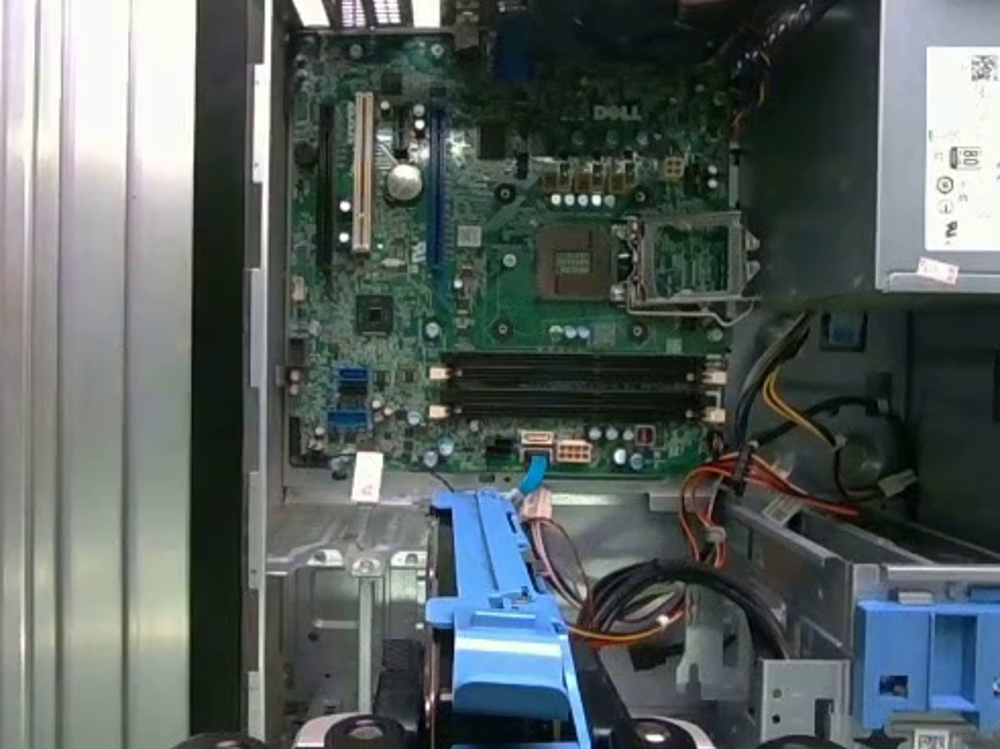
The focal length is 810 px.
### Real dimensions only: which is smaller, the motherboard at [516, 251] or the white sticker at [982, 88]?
white sticker

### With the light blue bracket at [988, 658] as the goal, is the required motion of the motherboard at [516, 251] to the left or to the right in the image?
right

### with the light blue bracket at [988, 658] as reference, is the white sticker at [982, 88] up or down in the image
up

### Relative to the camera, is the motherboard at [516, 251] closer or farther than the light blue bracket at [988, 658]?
farther

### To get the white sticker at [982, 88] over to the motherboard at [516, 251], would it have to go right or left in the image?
left

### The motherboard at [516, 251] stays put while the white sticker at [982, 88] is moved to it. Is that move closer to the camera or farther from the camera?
farther

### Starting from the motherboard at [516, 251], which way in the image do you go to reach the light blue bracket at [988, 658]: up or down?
down

